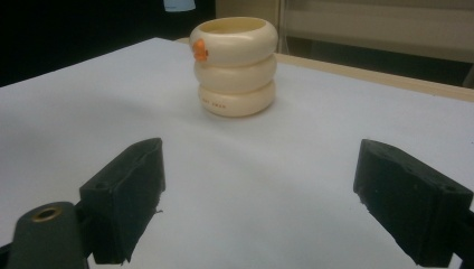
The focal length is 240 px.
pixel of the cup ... [235, 67]
